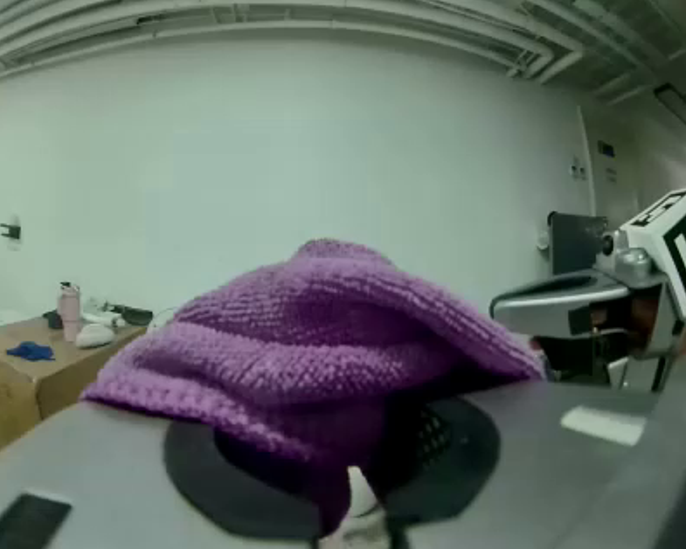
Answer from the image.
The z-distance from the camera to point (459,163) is 4.9 feet.
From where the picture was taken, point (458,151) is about 4.8 feet away.
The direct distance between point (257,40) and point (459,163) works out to 5.1 feet.
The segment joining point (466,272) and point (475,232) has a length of 0.8 feet.
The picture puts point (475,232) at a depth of 5.1 feet.
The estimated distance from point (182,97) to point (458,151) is 5.8 feet.
